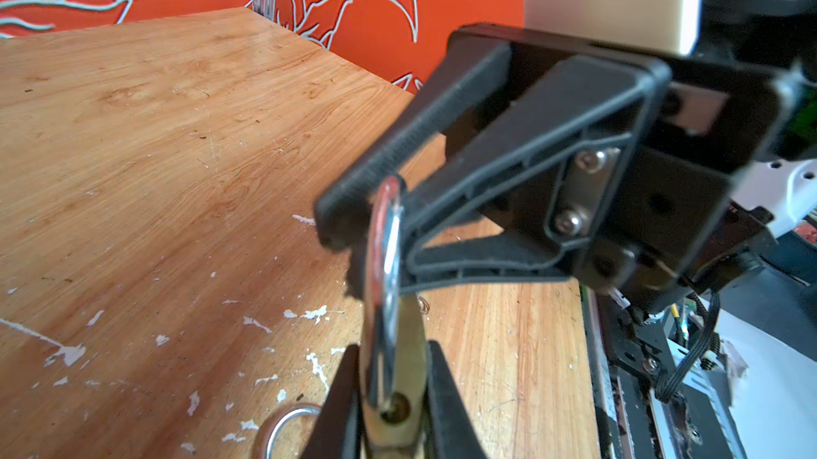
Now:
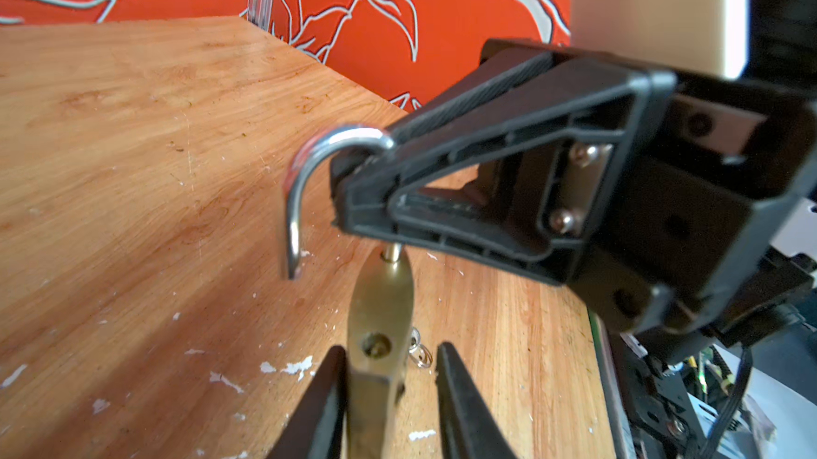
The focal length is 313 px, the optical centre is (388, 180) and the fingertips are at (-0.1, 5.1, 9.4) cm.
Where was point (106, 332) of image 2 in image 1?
[159, 286]
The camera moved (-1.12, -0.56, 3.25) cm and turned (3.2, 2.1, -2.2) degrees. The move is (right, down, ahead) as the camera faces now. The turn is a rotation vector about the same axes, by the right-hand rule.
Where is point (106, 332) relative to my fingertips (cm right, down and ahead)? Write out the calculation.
In image 1: (159, 286)
Lens distortion: small
With the camera's turn undone = (159, 286) rotated by (-3.2, -2.1, 2.2) degrees = (131, 300)
Shift in y = 300 − 332 = -32 px
Pixels from centre = 300 − 180 = 120 px
Depth = (focal length × move down − pixels from centre × move ahead) / shift = (313 × (-0.56) − 120 × 3.25) / (-32) = (-175.28 − 390) / (-32) = -565.28 / (-32) = 17.7 cm
Right of the camera ≈ -16.1 cm
Down from the camera ≈ 8.1 cm
Offset = (right, down, depth) − fingertips = (-16.1, 8.1, 17.7) − (-0.1, 5.1, 9.4) = (-16.0, 3.0, 8.3) cm
Is that point where the fingertips would close? no
